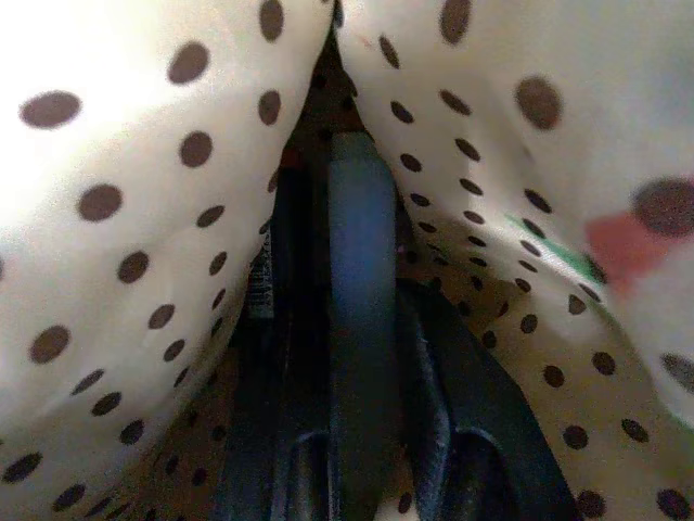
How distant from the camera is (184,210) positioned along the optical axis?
6.0 cm

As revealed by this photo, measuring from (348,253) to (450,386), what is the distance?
3.0 cm

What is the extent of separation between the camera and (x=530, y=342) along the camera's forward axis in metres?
0.085

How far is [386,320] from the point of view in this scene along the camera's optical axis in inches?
3.22

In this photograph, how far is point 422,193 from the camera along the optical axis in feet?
0.266

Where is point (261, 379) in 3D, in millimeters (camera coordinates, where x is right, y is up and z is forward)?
(-12, -18, 66)

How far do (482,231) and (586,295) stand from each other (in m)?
0.022

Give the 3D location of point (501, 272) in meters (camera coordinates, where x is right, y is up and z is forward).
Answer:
(0.034, -0.003, 0.090)

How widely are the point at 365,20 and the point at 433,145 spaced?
21 mm

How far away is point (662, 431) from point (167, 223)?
81mm

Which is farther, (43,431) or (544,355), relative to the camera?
(544,355)

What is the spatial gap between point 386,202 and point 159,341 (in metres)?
0.046

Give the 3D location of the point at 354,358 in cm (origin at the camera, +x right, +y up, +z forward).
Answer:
(0.2, -1.9, 8.1)

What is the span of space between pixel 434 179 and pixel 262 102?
32mm

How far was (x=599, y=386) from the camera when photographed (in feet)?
0.245

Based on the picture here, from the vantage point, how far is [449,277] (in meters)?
0.106

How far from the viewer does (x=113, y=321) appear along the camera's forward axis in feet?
0.198

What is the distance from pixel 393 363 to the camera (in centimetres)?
8.2

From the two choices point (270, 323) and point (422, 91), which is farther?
point (270, 323)

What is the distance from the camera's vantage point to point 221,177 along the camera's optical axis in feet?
0.204
